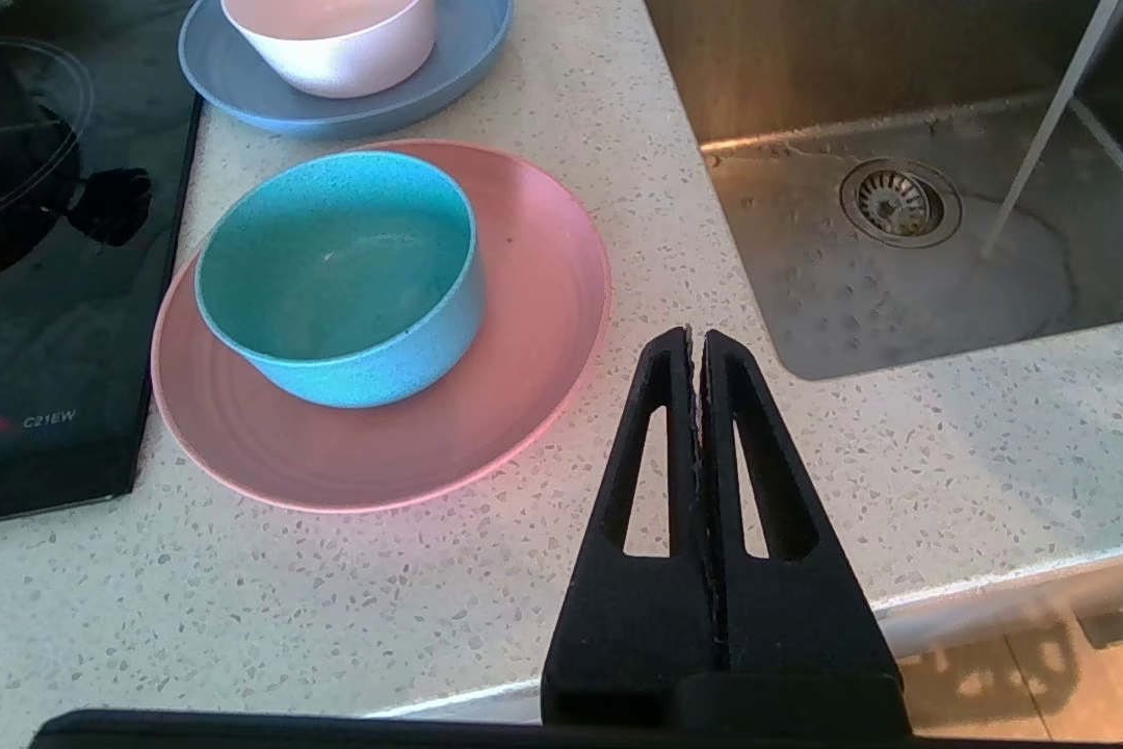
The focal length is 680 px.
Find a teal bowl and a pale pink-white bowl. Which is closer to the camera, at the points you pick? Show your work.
Teal bowl: at (341, 289), depth: about 32.6 cm
Pale pink-white bowl: at (345, 48), depth: about 36.8 cm
Compare the depths: 32.6 < 36.8
Closer: teal bowl
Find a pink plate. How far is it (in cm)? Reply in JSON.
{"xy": [317, 459], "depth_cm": 29.3}
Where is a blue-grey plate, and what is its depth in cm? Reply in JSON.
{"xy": [239, 84], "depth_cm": 39.4}
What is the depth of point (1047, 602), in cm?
31.8
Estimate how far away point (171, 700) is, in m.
0.248
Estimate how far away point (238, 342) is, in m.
0.277
